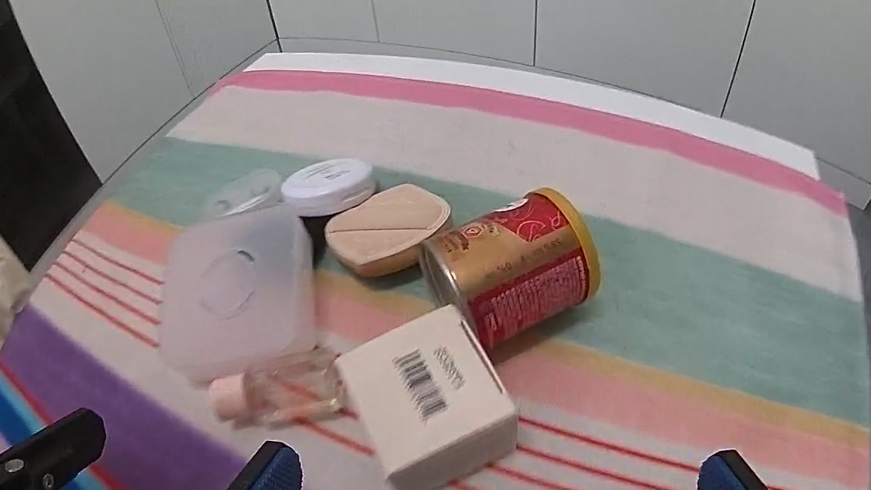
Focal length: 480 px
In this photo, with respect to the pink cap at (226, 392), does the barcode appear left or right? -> Right
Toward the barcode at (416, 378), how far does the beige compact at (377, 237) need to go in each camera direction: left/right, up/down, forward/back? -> 0.031 m to the right, 0.060 m down, 0.069 m back
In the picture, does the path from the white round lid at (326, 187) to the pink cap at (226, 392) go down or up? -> Down
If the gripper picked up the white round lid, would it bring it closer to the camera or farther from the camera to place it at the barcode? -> Closer
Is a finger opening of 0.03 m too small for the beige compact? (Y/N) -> Y
